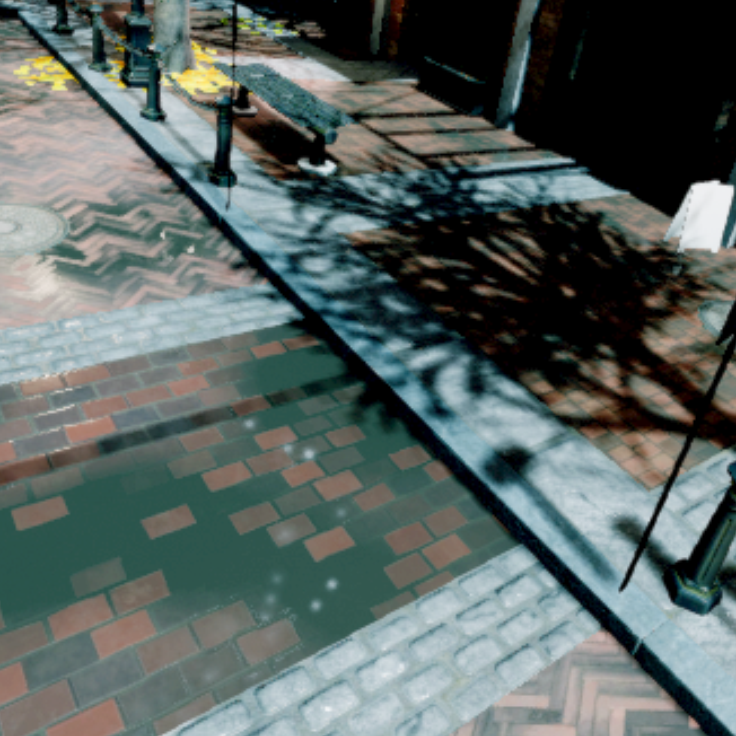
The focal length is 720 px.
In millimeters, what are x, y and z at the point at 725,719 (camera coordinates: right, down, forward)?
(1606, 1547, 3219)

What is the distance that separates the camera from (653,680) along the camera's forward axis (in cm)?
349

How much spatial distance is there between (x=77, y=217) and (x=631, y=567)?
215 inches

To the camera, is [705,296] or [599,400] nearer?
[599,400]

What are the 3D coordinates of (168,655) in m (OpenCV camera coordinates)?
(-0.84, 1.23, 3.40)

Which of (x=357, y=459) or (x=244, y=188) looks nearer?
(x=357, y=459)

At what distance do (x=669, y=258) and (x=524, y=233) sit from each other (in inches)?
63.3

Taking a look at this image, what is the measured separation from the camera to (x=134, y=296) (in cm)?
571

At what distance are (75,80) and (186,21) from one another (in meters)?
1.72

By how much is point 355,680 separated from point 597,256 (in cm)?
520

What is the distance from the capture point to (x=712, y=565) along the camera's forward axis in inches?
140

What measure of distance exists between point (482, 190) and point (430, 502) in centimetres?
498

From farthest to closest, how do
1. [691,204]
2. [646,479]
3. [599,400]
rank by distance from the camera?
[691,204]
[599,400]
[646,479]

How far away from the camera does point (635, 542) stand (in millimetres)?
4021

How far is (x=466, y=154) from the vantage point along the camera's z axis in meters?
9.33

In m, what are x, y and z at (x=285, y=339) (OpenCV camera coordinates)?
(-0.58, -0.24, 5.48)

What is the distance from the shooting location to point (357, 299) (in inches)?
229

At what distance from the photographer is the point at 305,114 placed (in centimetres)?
794

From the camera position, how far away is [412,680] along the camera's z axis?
3399mm

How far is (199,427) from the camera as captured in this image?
4.59 meters

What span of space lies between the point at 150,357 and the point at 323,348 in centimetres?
120

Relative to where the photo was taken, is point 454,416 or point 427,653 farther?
point 454,416

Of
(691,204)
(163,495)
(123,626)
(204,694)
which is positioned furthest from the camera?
(691,204)
